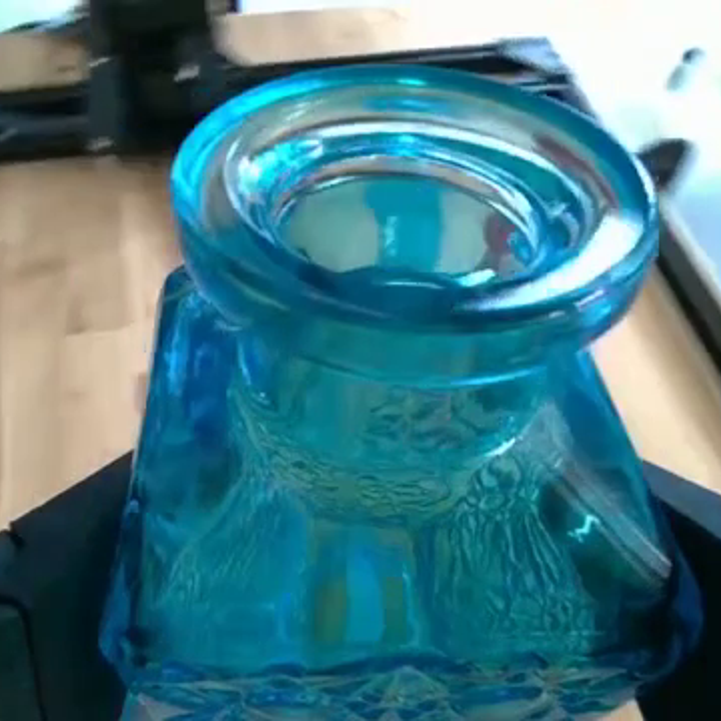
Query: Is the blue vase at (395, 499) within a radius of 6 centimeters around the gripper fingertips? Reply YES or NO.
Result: YES
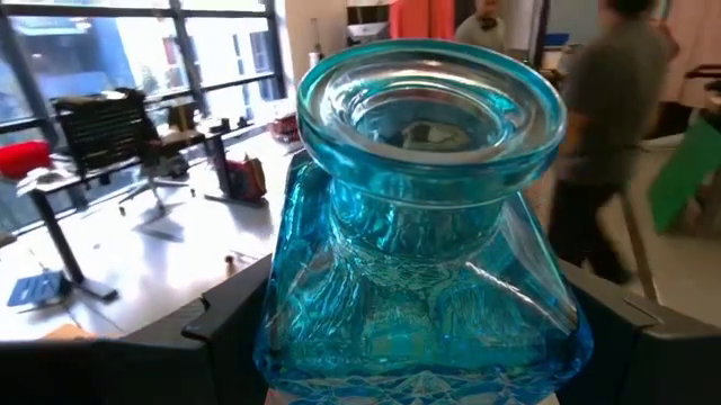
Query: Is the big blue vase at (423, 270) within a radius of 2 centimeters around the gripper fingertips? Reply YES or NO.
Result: NO
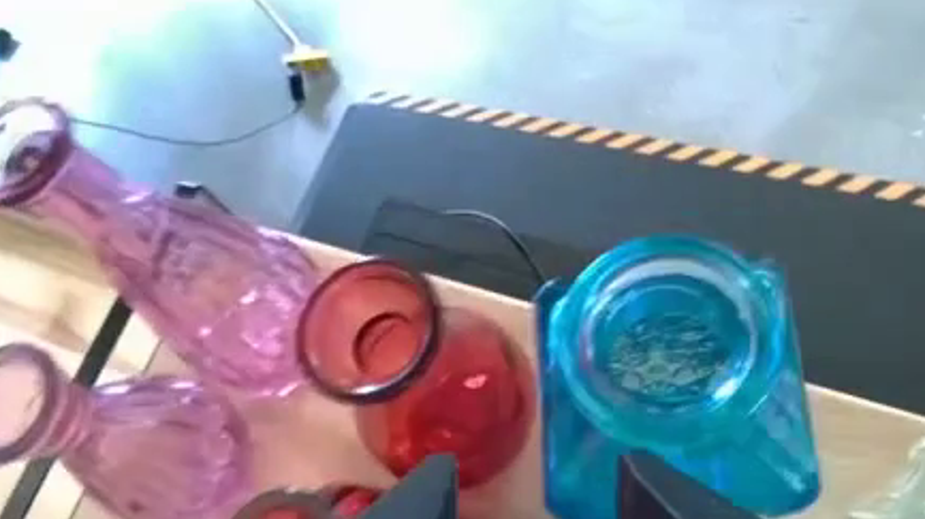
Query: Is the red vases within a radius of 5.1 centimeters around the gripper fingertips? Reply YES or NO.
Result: NO
